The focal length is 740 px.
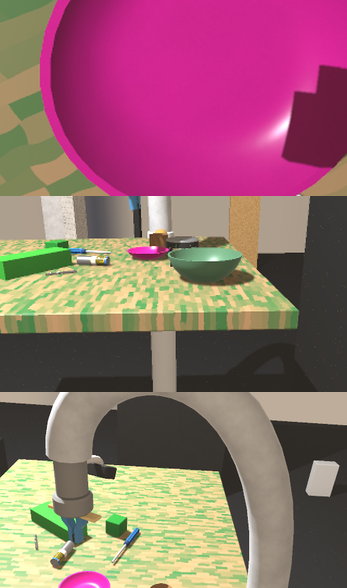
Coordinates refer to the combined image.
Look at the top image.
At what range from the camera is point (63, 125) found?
0.221m

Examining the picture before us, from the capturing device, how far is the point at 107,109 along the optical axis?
0.764 feet

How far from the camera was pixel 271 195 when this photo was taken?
0.778 feet

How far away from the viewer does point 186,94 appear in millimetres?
236

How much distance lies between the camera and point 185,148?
0.797ft

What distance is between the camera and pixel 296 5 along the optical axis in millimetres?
225

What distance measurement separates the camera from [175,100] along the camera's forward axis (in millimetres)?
236

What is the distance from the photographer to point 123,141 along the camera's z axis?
23.6 centimetres

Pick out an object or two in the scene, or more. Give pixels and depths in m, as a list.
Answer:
- bowl (211, 60): 0.231 m
